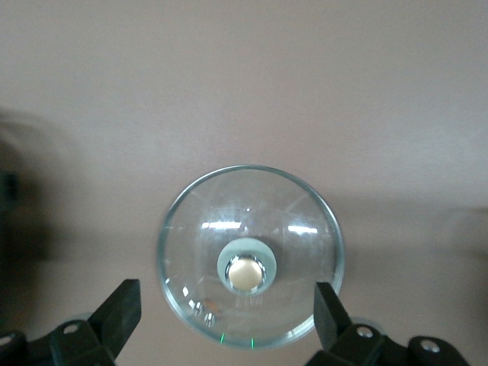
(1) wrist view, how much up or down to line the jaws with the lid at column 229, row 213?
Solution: 7 millimetres up
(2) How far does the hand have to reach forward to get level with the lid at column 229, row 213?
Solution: 220 millimetres
